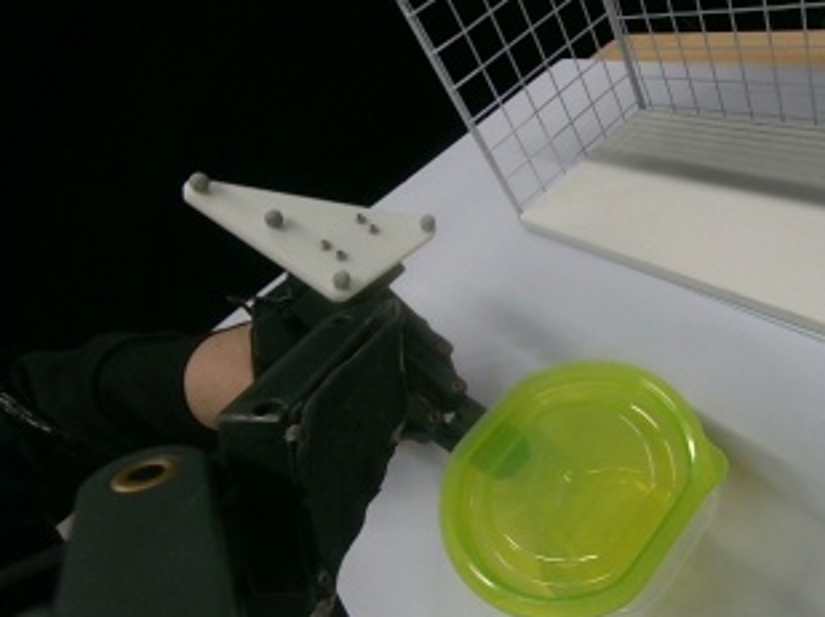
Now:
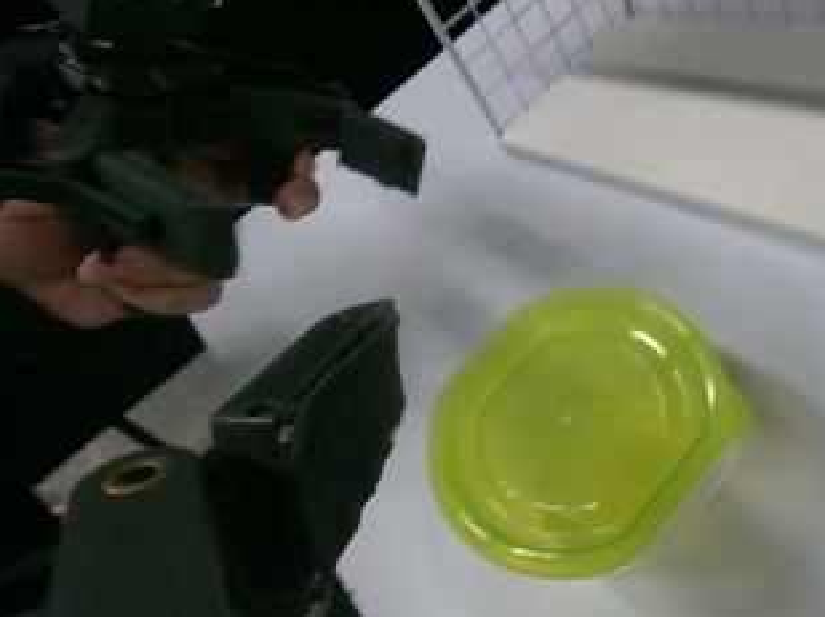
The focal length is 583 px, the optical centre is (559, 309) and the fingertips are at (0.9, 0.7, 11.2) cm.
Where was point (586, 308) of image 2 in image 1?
[586, 382]
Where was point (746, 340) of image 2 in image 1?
[731, 411]
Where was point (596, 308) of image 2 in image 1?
[595, 380]
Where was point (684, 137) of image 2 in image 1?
[688, 222]
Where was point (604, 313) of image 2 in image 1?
[602, 386]
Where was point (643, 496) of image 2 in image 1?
[634, 549]
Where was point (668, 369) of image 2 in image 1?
[658, 438]
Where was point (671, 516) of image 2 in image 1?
[658, 567]
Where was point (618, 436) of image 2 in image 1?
[612, 496]
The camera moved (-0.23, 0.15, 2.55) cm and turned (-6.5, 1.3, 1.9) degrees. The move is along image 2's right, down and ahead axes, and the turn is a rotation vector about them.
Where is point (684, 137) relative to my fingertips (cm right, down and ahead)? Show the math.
Same point in image 1: (688, 222)
Lens distortion: small, but there's too little parallax to triangulate reliably
Depth by eye ≈ 33.7 cm
Right of the camera = (x - centre x) · depth / focal length = (684 - 559) · 33.7 / 583 = 7.2 cm
Down from the camera = (y - centre y) · depth / focal length = (137 - 309) · 33.7 / 583 = -9.9 cm
From the fingertips = (right, down, depth) - fingertips = (7.2, -9.9, 33.7) - (0.9, 0.7, 11.2) = (6.3, -10.6, 22.5) cm
Between the fingers? no
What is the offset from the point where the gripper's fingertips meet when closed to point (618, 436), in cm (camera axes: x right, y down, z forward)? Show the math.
Same point in image 1: (612, 496)
Lens distortion: small, but there's too little parallax to triangulate reliably
Depth by eye ≈ 18.0 cm
Right of the camera = (x - centre x) · depth / focal length = (618 - 559) · 18.0 / 583 = 1.8 cm
Down from the camera = (y - centre y) · depth / focal length = (436 - 309) · 18.0 / 583 = 3.9 cm
From the fingertips = (right, down, depth) - fingertips = (1.8, 3.9, 18.0) - (0.9, 0.7, 11.2) = (0.9, 3.2, 6.8) cm
Between the fingers? no
